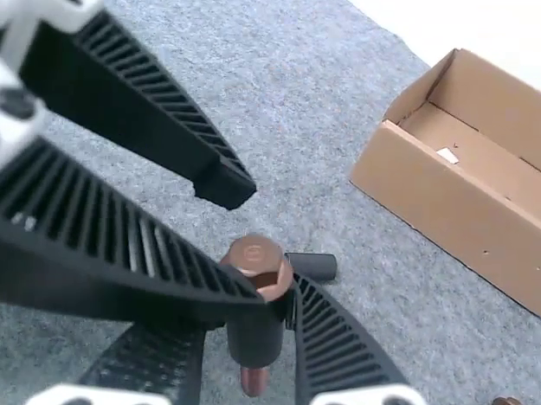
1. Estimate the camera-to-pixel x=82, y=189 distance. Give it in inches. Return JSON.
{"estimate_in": 3.1}
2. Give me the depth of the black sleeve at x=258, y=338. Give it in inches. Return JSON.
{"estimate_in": 4.9}
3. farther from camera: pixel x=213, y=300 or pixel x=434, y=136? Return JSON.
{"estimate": "pixel x=434, y=136"}
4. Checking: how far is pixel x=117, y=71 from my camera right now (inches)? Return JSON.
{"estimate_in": 3.8}
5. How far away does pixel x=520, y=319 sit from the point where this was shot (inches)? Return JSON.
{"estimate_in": 11.4}
